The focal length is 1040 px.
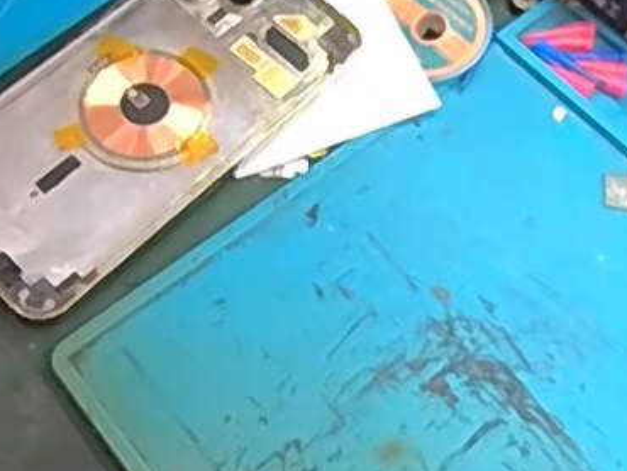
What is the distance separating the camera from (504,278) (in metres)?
0.357

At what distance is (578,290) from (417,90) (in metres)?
0.092

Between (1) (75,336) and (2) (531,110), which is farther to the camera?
(2) (531,110)

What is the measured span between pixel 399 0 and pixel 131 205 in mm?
133

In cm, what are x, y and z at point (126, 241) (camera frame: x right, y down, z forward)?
(-6.2, 0.2, 34.5)

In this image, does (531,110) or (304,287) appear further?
(531,110)

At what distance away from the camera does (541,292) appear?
35.6cm

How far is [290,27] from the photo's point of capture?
38.4 cm

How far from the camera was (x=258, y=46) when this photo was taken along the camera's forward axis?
0.378m

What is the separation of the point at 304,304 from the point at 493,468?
0.254 ft

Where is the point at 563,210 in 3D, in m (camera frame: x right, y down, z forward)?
(0.088, -0.009, 0.371)

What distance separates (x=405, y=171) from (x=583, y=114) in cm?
7.4

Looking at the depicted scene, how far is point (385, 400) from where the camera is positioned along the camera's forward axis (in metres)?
0.334

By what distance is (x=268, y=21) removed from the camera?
383 millimetres

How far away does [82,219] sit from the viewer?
346 mm

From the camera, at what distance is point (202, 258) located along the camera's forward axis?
351 mm

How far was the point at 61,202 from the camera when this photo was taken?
0.349 metres

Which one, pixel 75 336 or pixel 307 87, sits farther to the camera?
pixel 307 87

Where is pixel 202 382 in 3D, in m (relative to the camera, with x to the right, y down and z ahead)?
(-0.035, 0.045, 0.331)

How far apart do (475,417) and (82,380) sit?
0.404 feet

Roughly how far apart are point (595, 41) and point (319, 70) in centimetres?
11.2
